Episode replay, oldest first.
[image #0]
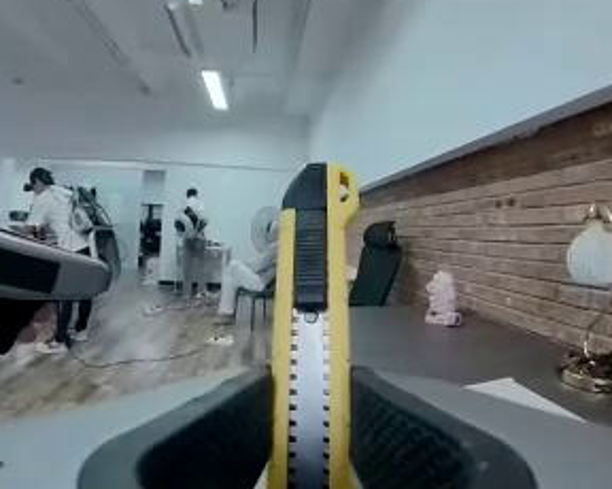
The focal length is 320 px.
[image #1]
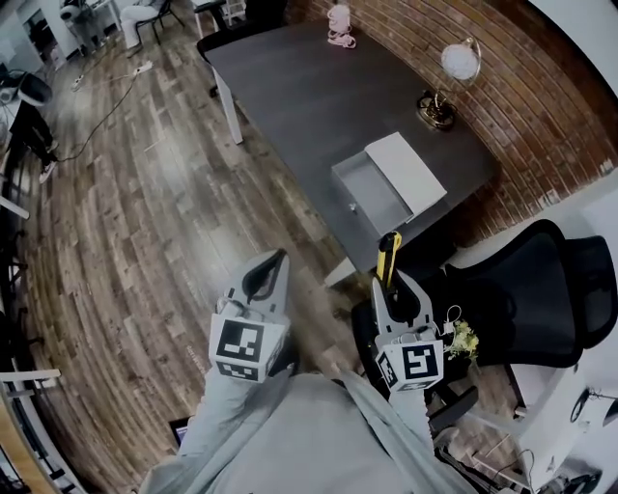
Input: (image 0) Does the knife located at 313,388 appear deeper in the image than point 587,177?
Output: Nope.
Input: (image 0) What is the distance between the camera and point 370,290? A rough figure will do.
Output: 189 cm.
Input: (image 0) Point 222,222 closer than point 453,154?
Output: Nope.
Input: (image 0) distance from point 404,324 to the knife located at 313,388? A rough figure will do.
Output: 108 cm.
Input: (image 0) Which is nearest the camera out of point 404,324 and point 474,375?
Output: Point 474,375.
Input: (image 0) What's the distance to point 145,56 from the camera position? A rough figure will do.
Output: 360 cm.
